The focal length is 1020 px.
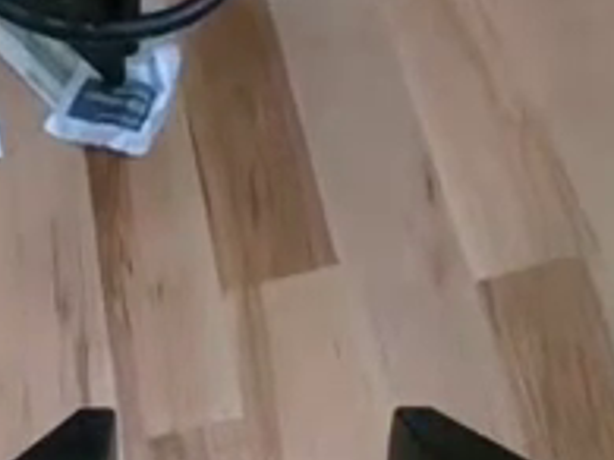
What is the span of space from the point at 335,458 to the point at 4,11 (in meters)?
0.178

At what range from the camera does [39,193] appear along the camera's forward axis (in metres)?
0.406

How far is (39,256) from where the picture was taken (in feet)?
1.283

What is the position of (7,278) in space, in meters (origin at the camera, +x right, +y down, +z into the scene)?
(-0.117, 0.019, 0.388)

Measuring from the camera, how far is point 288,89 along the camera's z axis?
0.419 m

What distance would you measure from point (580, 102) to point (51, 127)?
0.687 feet

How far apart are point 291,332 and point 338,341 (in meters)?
0.017

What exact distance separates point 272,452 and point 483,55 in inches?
7.09

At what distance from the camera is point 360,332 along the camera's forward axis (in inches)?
14.25

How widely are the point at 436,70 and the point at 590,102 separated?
0.059 m

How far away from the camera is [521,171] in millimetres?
388

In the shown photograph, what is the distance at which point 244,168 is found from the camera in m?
0.402

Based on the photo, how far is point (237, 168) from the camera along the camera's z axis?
40.2 cm

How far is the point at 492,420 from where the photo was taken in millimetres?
342

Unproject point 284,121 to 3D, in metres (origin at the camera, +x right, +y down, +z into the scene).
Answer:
(-0.010, -0.043, 0.411)

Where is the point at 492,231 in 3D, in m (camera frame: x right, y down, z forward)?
(0.064, 0.001, 0.377)

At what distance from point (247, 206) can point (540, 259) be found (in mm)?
108

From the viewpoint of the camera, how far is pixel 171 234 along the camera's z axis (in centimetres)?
39.0
